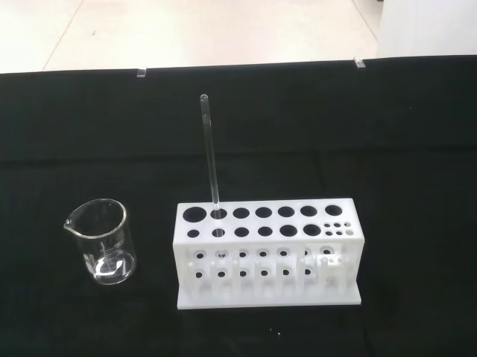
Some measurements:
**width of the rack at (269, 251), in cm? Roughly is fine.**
I'd estimate 13 cm.

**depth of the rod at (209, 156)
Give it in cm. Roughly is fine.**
I'd estimate 54 cm.

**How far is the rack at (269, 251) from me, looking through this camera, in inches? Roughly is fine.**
22 in, roughly.

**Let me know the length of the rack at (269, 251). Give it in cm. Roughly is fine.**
Best guess, 23 cm.

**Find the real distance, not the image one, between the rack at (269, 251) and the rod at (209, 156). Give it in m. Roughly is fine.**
It comes to 0.14 m.

